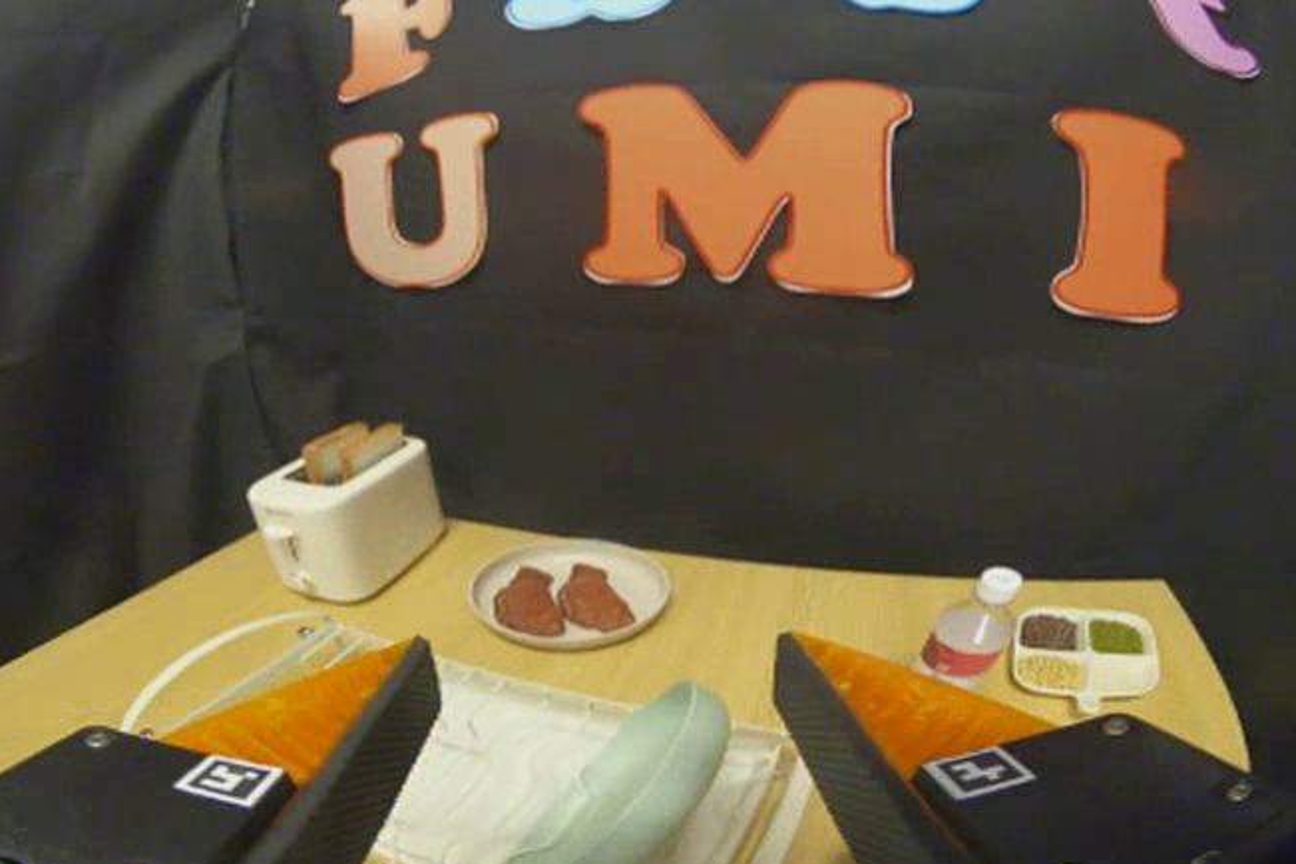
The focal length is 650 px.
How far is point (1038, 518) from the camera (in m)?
0.55
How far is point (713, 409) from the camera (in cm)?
65.7
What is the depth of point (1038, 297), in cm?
48.8
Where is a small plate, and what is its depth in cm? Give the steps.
Location: (636, 574)
Edge pixels: (468, 595), (669, 595)
Apparent size = 669 - 468 = 201 px
Actual size ≈ 19.9 cm
Depth = focal length × actual size / apparent size = 650 × 19.9 / 201 = 64.4 cm
